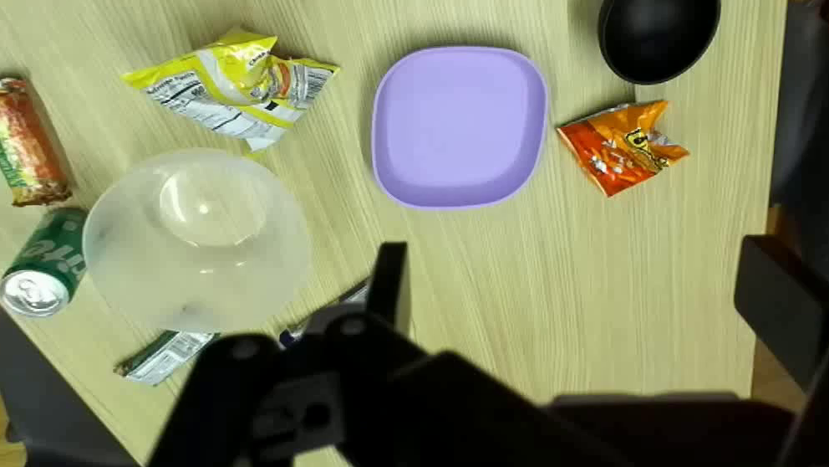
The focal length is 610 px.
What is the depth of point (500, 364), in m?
0.88
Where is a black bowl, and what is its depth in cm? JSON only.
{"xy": [662, 21], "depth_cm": 62.9}
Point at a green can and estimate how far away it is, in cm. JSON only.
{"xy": [47, 264], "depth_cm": 53.9}
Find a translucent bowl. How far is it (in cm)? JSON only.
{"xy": [199, 243], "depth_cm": 66.9}
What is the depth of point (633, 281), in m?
0.85
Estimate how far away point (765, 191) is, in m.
0.81
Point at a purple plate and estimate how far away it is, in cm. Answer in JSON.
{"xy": [461, 127], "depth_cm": 66.3}
